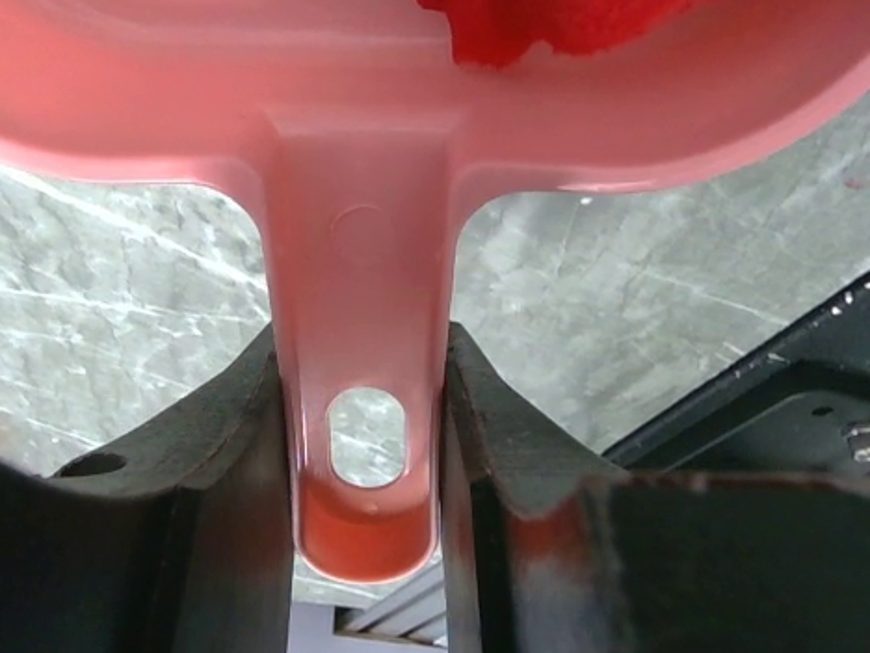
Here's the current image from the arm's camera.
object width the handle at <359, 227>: 25 mm
